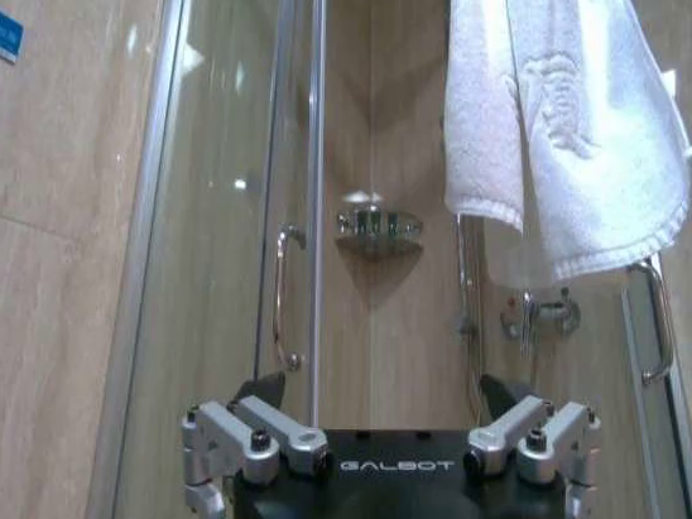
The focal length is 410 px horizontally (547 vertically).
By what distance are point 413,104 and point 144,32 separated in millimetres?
865

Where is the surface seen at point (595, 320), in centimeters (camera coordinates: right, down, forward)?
(61.6, 11.2, 98.1)

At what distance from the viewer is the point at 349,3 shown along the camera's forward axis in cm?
152.6

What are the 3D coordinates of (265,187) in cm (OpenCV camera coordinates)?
(-11.6, -7.9, 61.1)

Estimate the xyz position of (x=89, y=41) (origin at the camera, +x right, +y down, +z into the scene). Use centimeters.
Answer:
(-48.6, -31.1, 79.5)

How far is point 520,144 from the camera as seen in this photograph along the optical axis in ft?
1.571

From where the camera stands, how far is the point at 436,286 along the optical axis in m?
1.276

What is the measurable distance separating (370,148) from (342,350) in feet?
1.901

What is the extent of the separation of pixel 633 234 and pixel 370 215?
0.971 metres

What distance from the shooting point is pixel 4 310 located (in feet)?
2.156

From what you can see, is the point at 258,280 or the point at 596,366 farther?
the point at 596,366

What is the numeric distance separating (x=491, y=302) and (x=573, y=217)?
2.497ft

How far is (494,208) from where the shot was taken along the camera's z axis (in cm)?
44.5

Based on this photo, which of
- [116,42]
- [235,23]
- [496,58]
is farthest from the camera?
[235,23]

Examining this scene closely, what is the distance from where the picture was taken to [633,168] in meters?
0.437

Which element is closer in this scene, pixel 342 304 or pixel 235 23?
pixel 235 23

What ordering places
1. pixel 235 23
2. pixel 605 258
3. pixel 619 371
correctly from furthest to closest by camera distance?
pixel 235 23 → pixel 619 371 → pixel 605 258

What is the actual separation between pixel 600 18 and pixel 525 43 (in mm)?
106

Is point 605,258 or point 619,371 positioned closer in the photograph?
point 605,258

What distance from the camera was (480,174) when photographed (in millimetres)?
456

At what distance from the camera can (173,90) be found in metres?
0.894

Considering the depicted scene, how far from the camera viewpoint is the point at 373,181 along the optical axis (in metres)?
1.499

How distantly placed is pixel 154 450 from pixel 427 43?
1.258m
